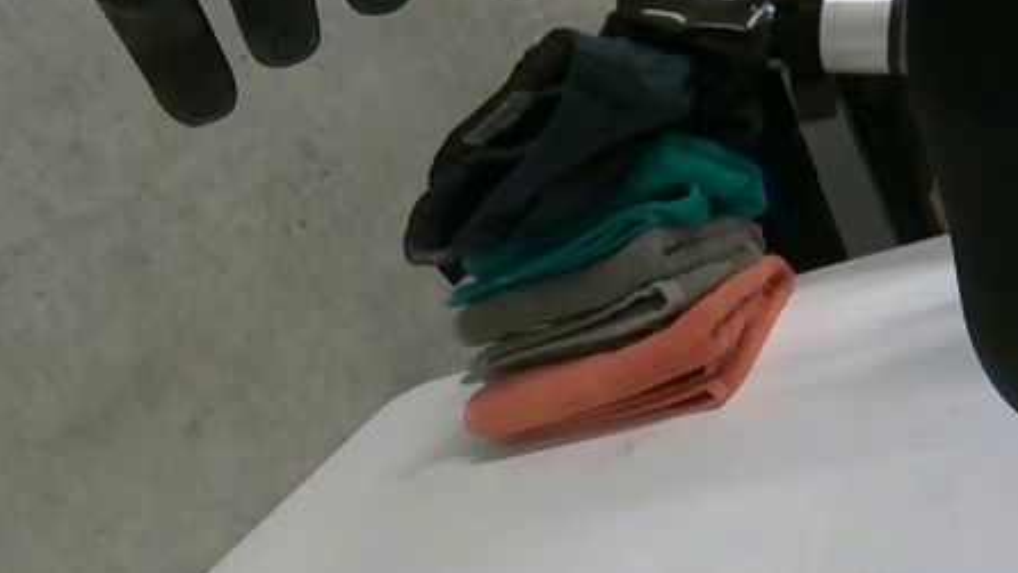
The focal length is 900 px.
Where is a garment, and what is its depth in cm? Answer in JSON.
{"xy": [606, 327], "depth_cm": 59.2}
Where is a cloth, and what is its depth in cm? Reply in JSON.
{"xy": [688, 366], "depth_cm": 56.3}
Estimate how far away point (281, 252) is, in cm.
89.9
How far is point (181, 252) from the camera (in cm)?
80.4
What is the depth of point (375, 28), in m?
1.102
